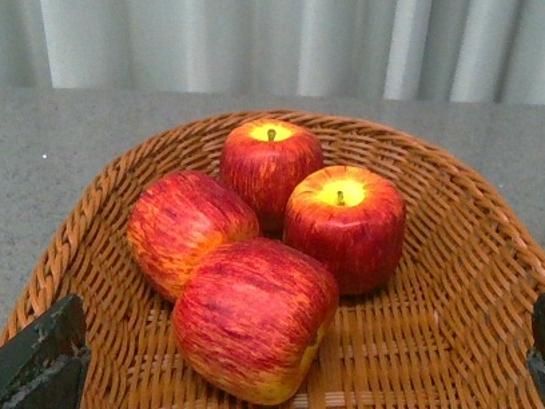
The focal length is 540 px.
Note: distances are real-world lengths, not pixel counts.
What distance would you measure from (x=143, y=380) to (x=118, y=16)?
47.8 centimetres

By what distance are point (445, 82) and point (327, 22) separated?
0.546ft

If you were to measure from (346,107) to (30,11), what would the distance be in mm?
388

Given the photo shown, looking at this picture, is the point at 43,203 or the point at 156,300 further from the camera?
the point at 43,203

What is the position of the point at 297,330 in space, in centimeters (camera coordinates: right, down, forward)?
(1.0, 5.1, 21.9)

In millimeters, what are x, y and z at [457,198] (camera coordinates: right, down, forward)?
(111, -4, 325)

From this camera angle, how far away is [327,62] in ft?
2.035

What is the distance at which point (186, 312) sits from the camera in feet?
0.750

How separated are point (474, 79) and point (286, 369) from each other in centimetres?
51.1

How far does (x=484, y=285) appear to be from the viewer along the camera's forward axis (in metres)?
0.279

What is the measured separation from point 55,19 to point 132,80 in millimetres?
114

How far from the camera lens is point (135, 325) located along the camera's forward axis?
28.2cm

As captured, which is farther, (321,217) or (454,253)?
(454,253)

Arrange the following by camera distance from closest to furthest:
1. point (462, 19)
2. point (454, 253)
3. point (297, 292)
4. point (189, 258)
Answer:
point (297, 292)
point (189, 258)
point (454, 253)
point (462, 19)

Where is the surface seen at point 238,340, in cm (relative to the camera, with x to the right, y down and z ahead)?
(-1.4, 5.5, 21.7)

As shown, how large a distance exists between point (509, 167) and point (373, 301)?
254mm

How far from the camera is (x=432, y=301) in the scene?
12.17 inches

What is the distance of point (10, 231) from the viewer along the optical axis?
0.373 metres

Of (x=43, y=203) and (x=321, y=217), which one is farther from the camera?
(x=43, y=203)

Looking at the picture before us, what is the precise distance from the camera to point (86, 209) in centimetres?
28.5

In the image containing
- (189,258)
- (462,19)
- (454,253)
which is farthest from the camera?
(462,19)

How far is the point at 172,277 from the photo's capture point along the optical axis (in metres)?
0.262

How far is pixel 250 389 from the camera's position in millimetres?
225
